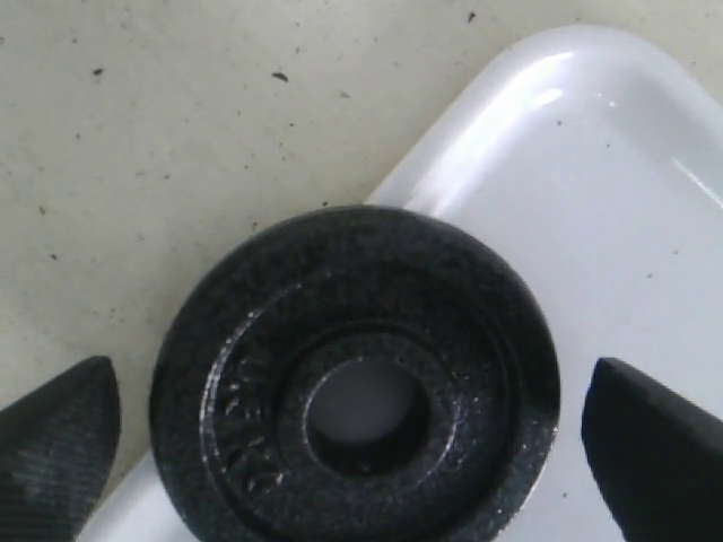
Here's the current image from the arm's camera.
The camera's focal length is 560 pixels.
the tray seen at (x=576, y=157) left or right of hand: right
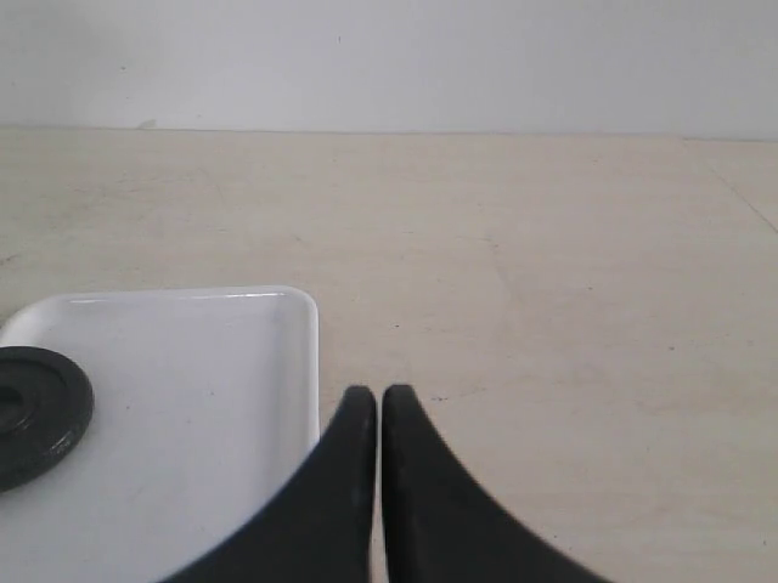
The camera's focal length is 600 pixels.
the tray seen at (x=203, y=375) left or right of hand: left
